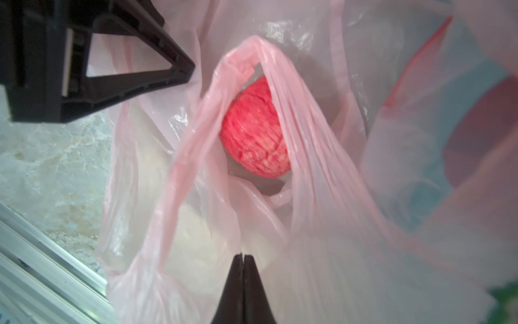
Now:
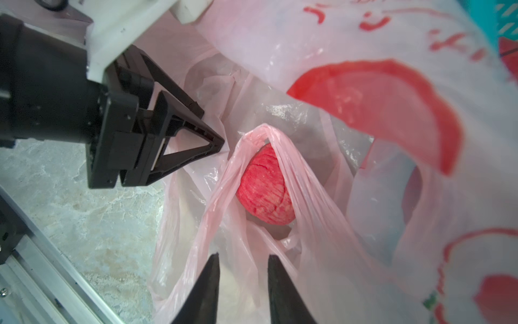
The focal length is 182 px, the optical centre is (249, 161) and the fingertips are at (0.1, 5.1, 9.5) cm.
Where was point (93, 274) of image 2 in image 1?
[58, 232]
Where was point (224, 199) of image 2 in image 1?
[200, 148]
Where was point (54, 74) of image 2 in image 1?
out of view
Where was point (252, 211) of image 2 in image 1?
[236, 156]
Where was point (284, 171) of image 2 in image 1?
[280, 106]
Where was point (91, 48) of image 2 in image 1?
out of view
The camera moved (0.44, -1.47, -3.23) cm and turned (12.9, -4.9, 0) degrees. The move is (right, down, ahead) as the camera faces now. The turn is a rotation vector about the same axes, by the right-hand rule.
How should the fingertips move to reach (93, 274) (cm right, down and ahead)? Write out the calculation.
In image 1: (58, 232)
Lens distortion: small
With the camera's turn undone = (58, 232) rotated by (-12.9, 4.9, 0) degrees = (69, 276)
Shift in x = 69 − 93 = -24 px
Pixels from centre = 69 − 249 = -180 px
Depth = (focal length × move right − pixels from centre × move ahead) / shift = (182 × 0.44 − (-180) × (-3.23)) / (-24) = (80.08 − 581.4) / (-24) = -501.32 / (-24) = 20.9 cm
Right of the camera ≈ -17.9 cm
Down from the camera ≈ 12.1 cm
From the fingertips = (right, down, depth) − fingertips = (-17.9, 12.1, 20.9) − (0.1, 5.1, 9.5) = (-18.0, 7.0, 11.4) cm
If I closed now, would that point be between the fingertips? no
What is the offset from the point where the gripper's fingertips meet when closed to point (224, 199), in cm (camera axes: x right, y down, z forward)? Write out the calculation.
In image 1: (200, 148)
Lens distortion: small, but non-square pixels can throw off triangulation
Depth ≈ 15.2 cm
Right of the camera ≈ -2.0 cm
Down from the camera ≈ 2.9 cm
From the fingertips = (right, down, depth) − fingertips = (-2.0, 2.9, 15.2) − (0.1, 5.1, 9.5) = (-2.1, -2.2, 5.7) cm
If I closed now, would that point be between the fingertips? no
